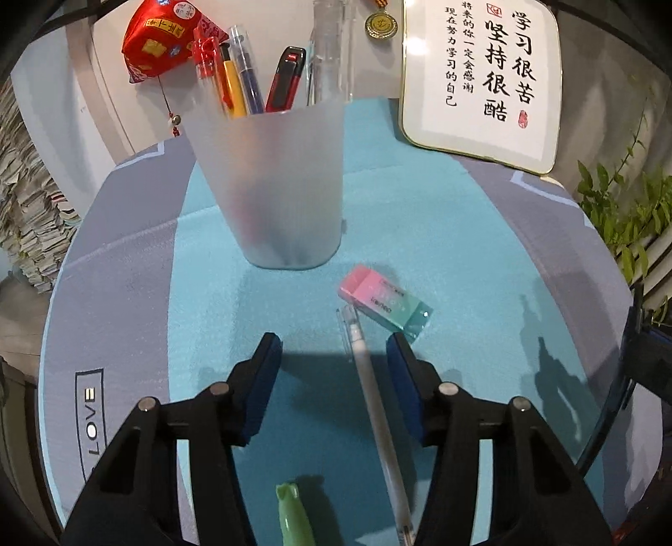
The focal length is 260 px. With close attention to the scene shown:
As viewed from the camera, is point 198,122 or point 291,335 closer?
point 198,122

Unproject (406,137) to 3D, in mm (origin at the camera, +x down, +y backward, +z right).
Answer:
(-131, -216, 66)

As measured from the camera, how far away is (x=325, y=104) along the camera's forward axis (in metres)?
0.075

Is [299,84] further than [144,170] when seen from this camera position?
No

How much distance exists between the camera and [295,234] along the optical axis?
12.4 centimetres

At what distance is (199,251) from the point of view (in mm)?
158

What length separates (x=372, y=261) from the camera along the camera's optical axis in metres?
0.153

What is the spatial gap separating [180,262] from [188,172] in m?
0.117

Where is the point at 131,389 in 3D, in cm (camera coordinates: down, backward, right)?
(6.9, -10.6, -12.4)

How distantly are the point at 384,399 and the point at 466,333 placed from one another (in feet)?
0.190

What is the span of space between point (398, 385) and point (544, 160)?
0.289m

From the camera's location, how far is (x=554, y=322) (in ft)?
0.410

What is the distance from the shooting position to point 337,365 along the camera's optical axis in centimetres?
12.0

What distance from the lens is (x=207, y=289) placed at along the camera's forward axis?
0.143m

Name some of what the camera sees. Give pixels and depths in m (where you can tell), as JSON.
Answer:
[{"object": "framed calligraphy board", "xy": [482, 80], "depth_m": 0.168}, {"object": "frosted pen cup", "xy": [276, 185], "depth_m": 0.097}, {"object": "pink-and-teal eraser", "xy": [384, 300], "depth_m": 0.127}, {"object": "red pyramid ornament", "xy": [164, 38]}, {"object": "white pen", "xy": [373, 398], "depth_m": 0.109}, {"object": "green marker", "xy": [293, 516]}]

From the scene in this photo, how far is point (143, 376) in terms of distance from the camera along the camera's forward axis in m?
0.111

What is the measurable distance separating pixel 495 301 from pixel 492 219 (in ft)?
0.242

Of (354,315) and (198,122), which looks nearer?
(198,122)
